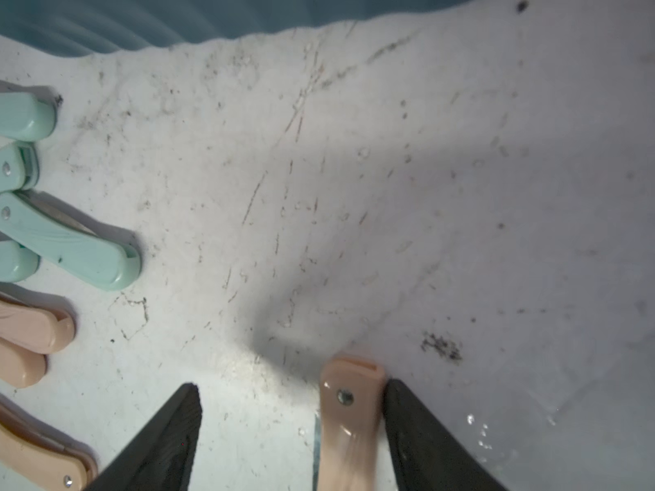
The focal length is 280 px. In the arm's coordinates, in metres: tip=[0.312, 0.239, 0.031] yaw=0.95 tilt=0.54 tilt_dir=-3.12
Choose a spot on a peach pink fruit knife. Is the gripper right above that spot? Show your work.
Peach pink fruit knife: pixel (350, 416)
Where the gripper would land: (302, 377)
Gap right in the image ≈ 0.019 m
Gap up in the image ≈ -0.005 m
Image right, in the arm's axes = (cos(yaw), sin(yaw)) = (cos(0.95), sin(0.95)) = (0.582, 0.813)
Image up, in the arm's axes = (-sin(yaw), cos(yaw)) = (-0.813, 0.582)
Move = gap right · image right + gap up · image up = 0.019 · (0.582, 0.813) + (-0.005) · (-0.813, 0.582) = (0.015, 0.013) m
Goal = tip + move = (0.312, 0.239) + (0.015, 0.013) = (0.327, 0.252) m
Distance to move = √(0.015² + 0.013²) = 0.01985 m
Lined up (within 0.02 m)? 0.01985 < 0.02, so yes
